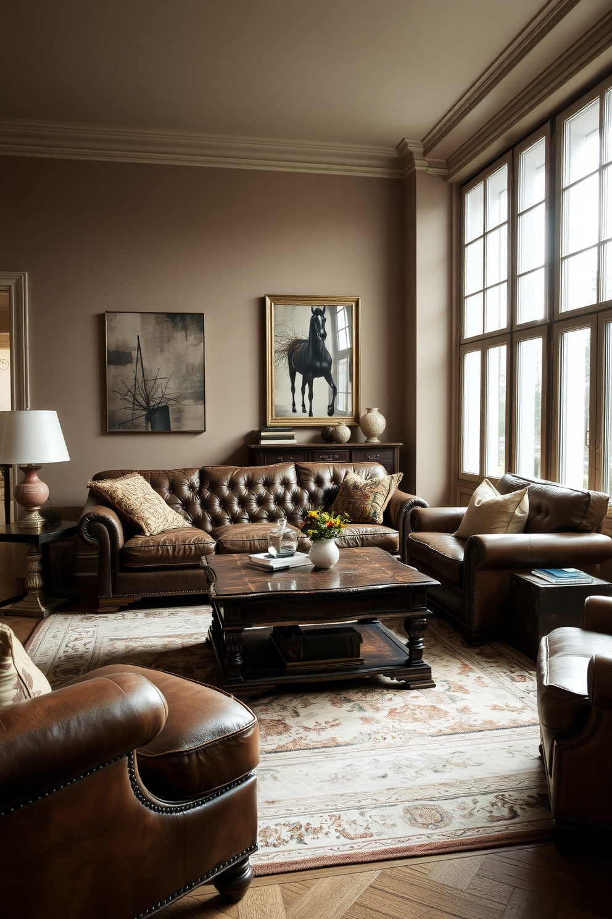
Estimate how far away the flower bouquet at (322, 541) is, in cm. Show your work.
Edge pixels: (333, 511), (319, 567)
True span: about 29.2 cm
Apparent span = sqrt((333 - 319)^2 + (567 - 511)^2) = 58 px
Focal length: about 660 px
Distance from the camera = focal length * true span / apparent span = 660 * 29.2 / 58 = 332.3 cm
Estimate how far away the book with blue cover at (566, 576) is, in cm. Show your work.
Edge pixels: (534, 575), (592, 576)
True span: about 30.4 cm
Apparent span = sqrt((592 - 534)^2 + (576 - 575)^2) = 58 px
Distance from the camera = focal length * true span / apparent span = 660 * 30.4 / 58 = 345.9 cm
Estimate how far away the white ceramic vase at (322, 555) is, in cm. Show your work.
Edge pixels: (324, 538), (324, 568)
True span: about 15.3 cm
Apparent span = 568 - 538 = 30 px
Distance from the camera = focal length * true span / apparent span = 660 * 15.3 / 30 = 336.6 cm
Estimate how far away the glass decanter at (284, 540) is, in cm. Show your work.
Edge pixels: (283, 517), (283, 557)
True span: about 21.0 cm
Apparent span = 557 - 517 = 40 px
Distance from the camera = focal length * true span / apparent span = 660 * 21.0 / 40 = 346.5 cm
